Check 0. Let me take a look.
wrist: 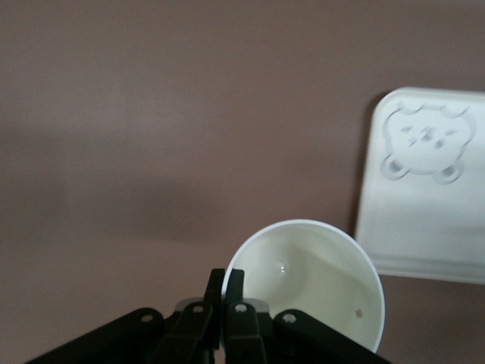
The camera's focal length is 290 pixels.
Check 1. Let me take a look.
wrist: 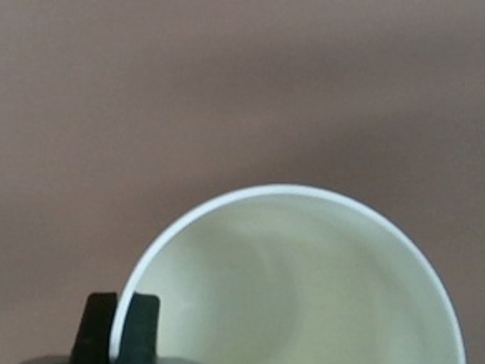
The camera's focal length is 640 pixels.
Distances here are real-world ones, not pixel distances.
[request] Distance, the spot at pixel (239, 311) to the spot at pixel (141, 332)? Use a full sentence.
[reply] The real-world distance between the spot at pixel (239, 311) and the spot at pixel (141, 332) is approximately 7.8 centimeters.
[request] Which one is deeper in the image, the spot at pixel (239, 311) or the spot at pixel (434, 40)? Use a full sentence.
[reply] For the spot at pixel (434, 40) versus the spot at pixel (239, 311), the deeper object is the spot at pixel (434, 40).
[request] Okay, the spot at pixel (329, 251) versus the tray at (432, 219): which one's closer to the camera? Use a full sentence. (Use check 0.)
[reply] In the comparison between the spot at pixel (329, 251) and the tray at (432, 219), the closer to the camera is the spot at pixel (329, 251).
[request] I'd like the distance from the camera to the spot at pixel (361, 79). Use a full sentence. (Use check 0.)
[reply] The distance between the camera and the spot at pixel (361, 79) comes out to 34.0 centimeters.
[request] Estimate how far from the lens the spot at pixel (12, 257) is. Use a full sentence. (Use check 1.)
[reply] The z-distance from the camera to the spot at pixel (12, 257) is 35.5 centimeters.
